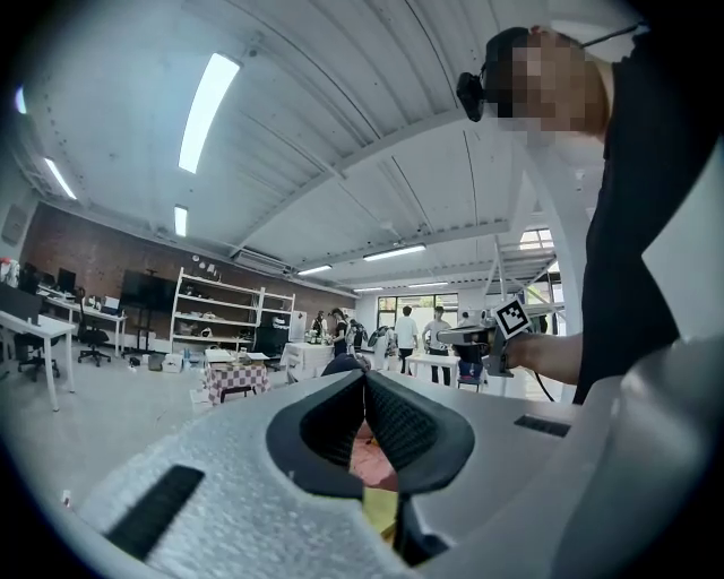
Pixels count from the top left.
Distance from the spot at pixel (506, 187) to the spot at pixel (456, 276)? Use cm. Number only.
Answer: 315.6
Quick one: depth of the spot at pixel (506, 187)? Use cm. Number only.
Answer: 157.8
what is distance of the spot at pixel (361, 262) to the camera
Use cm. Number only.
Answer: 447.3
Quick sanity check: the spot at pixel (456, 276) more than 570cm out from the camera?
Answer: no
